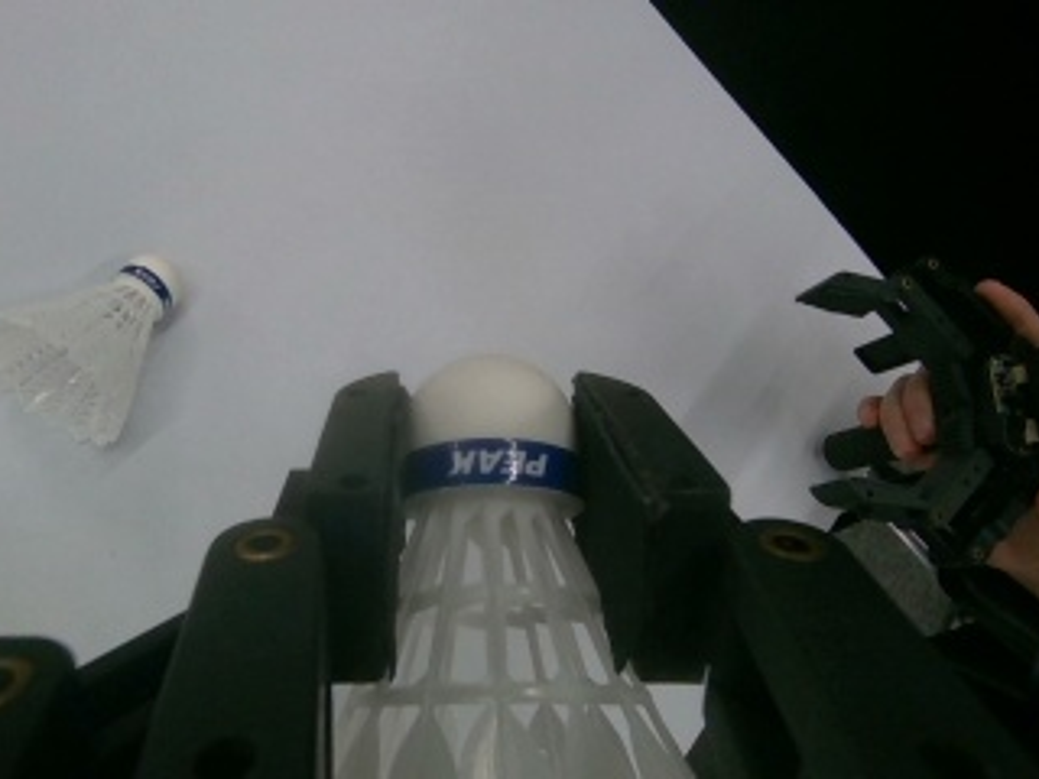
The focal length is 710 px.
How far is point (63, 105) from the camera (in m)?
0.326
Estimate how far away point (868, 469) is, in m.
0.406
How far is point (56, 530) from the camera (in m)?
0.279
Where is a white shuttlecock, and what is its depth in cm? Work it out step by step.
Location: (63, 348)
Edge pixels: (70, 295), (122, 424)
Span in the image = sqrt((122 - 70)^2 + (424 - 295)^2) = 139 px
Real span ≈ 5.4 cm
Distance from the camera = focal length * real span / span in the image = 710 * 5.4 / 139 = 27.6 cm
